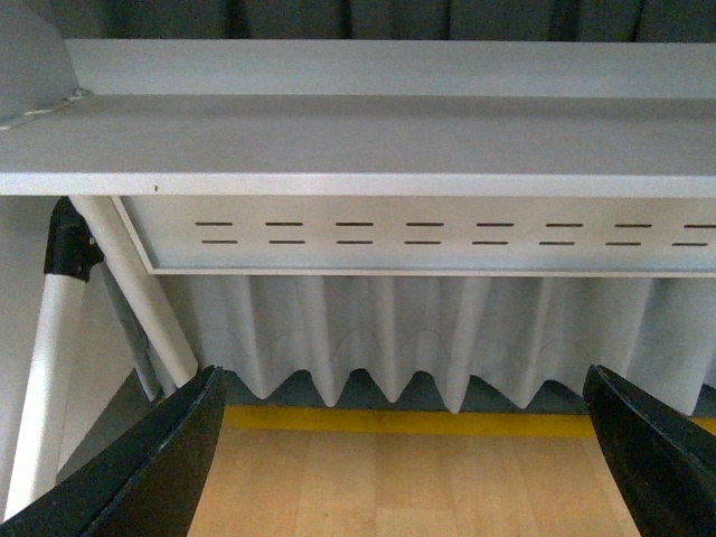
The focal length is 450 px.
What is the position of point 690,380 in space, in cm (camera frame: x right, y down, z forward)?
(51.4, 16.3, 68.1)

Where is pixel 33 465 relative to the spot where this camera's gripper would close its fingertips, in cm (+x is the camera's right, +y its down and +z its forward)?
(-32.7, 16.6, 33.2)

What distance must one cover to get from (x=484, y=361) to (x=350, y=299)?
264 mm

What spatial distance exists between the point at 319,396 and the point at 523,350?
0.38m

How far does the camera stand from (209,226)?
21.65 inches

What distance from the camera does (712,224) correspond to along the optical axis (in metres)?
0.56

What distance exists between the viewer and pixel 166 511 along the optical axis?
76mm

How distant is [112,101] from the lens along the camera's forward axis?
1.695 feet

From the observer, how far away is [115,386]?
2.202 feet

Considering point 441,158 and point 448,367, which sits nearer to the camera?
point 441,158

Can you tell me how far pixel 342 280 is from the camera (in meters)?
0.70

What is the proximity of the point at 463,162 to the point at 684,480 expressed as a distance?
0.33 m

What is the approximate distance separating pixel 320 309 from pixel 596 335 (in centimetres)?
43.6

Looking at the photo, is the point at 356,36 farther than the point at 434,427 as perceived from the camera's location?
No

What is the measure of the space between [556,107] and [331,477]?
0.62 m

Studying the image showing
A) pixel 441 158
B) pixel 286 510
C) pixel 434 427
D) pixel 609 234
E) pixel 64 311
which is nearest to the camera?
pixel 441 158

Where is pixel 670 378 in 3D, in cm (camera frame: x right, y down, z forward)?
(49.5, 16.4, 69.9)

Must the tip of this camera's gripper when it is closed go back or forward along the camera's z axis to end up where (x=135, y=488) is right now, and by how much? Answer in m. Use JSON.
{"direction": "back", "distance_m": 0.035}

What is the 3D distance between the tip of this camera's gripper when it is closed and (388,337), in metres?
0.60

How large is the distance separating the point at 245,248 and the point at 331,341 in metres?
0.23

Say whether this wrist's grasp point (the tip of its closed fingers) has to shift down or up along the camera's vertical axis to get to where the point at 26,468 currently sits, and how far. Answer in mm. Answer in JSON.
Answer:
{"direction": "down", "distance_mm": 167}

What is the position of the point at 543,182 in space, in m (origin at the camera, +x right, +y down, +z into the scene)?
(0.150, -0.074, 0.359)

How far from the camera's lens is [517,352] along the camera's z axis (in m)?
0.74

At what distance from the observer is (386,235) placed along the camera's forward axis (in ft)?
1.84

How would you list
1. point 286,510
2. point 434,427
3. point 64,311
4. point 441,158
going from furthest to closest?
1. point 434,427
2. point 286,510
3. point 64,311
4. point 441,158

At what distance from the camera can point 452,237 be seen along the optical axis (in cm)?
56.4

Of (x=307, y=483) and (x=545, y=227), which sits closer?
(x=545, y=227)
